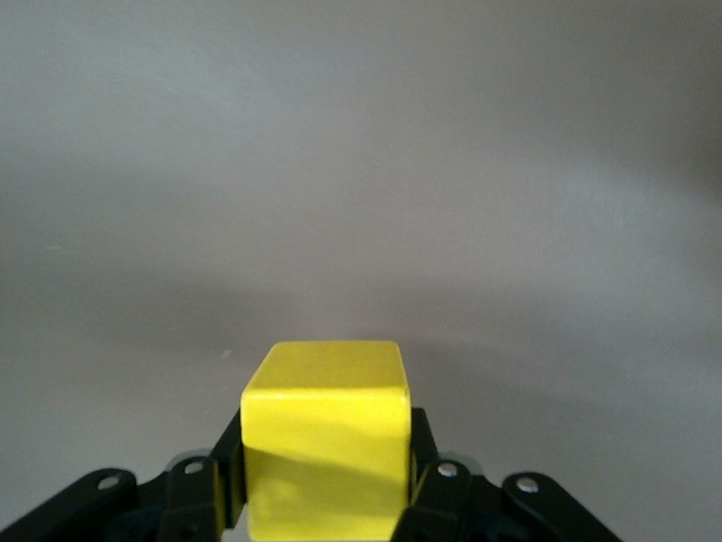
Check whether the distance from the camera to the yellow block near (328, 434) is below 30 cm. yes
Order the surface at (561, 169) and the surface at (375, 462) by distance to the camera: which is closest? the surface at (375, 462)
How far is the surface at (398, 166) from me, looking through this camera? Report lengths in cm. 25.8 cm
